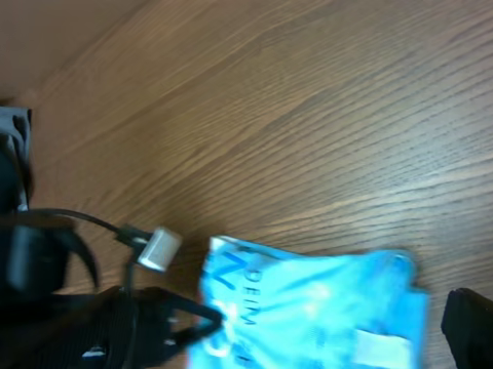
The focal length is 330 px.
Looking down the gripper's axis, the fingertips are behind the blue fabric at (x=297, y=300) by 17.1 cm.
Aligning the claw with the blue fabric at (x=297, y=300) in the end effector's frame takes 0.7 cm right and 16.3 cm down.
